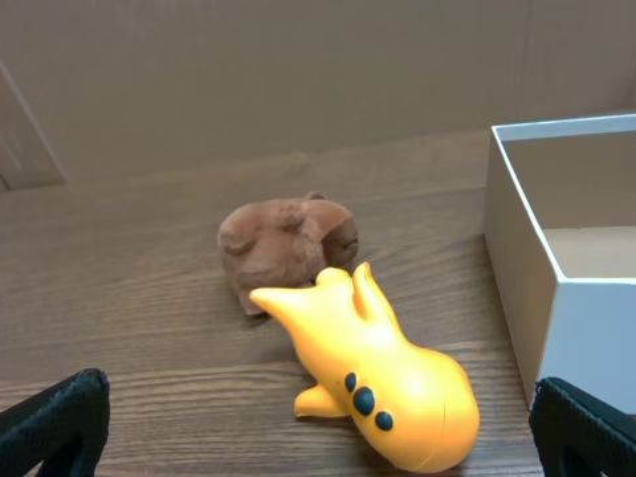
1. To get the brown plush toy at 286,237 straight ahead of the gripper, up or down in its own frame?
down
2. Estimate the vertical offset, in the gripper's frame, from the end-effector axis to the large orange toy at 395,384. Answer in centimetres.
down: 7.9 cm
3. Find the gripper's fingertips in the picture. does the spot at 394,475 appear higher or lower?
lower
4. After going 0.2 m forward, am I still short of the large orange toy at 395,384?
no
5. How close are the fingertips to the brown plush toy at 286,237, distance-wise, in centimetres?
roughly 23.5 cm
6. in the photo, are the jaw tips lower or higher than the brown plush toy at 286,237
lower
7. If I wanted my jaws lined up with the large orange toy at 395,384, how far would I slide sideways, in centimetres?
right: 3.4 cm
